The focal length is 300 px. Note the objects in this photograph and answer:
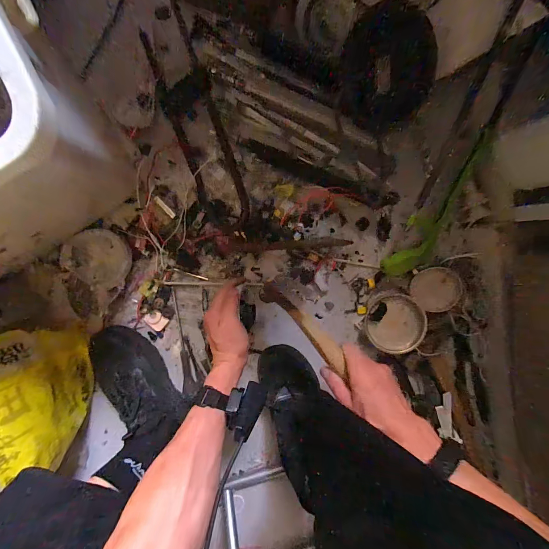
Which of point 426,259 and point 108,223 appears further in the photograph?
point 426,259

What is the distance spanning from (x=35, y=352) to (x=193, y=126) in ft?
1.40

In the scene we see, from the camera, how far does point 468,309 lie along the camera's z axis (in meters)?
0.55

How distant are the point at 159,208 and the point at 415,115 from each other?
1.463ft

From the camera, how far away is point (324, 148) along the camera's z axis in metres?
0.49

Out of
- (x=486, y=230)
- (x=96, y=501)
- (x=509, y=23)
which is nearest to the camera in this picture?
(x=96, y=501)

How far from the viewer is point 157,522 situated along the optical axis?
0.922 feet

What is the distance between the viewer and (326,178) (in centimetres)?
51.1

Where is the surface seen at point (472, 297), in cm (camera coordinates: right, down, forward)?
(36.6, 4.3, 54.6)

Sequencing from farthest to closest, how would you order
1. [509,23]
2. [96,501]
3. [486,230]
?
[486,230] > [509,23] > [96,501]

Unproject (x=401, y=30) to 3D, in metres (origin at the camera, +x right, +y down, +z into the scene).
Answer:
(0.181, -0.347, 0.420)

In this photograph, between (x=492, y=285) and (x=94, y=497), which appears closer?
(x=94, y=497)

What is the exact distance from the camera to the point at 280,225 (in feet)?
1.73

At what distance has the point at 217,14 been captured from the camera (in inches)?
17.56

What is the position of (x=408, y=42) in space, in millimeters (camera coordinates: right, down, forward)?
(194, -335, 427)

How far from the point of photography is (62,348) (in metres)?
0.47

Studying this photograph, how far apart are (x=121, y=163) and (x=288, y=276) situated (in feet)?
1.11

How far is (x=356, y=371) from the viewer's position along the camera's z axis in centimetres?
38.4

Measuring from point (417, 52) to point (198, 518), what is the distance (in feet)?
2.14

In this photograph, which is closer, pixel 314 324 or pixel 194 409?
pixel 194 409

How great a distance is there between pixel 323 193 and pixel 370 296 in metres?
0.21

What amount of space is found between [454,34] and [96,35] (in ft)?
1.75

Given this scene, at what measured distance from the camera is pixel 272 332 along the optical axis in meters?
0.54
